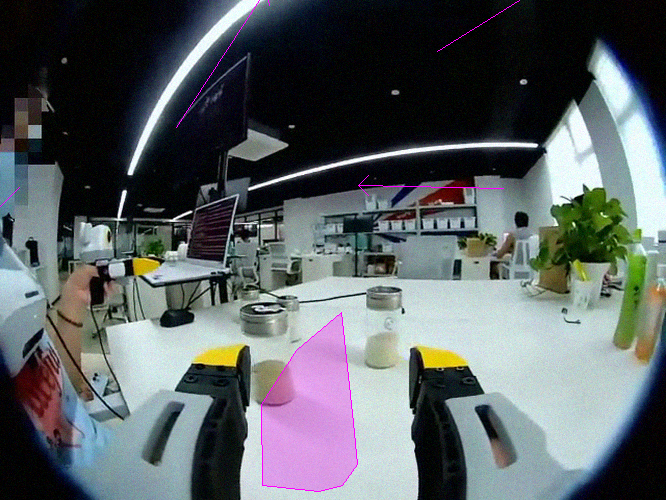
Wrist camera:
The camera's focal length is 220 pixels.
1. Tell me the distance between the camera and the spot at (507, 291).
0.642 metres.
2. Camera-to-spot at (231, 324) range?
0.489 metres.
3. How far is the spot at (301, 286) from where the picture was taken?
1.026 metres.
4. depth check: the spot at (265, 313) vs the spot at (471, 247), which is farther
The spot at (471, 247).
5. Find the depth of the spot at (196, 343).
0.357 metres.
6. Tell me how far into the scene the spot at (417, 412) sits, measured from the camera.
0.065 metres.
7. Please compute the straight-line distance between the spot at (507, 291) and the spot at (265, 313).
0.872 metres.
